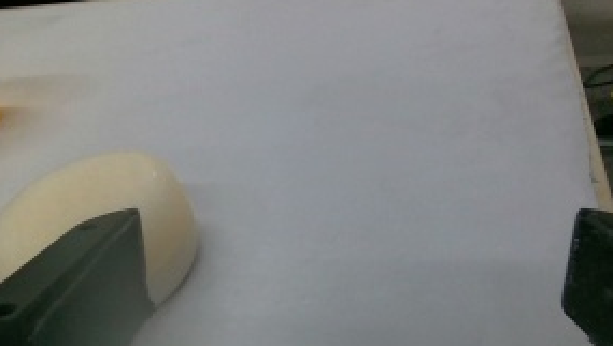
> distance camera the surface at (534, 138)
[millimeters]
203 mm
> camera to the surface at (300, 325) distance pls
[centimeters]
14.9 cm
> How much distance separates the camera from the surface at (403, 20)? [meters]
0.330 m
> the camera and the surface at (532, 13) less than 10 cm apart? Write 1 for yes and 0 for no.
0
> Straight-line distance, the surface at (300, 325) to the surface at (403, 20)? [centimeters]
24.9 cm
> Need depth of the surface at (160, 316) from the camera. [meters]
0.161 m
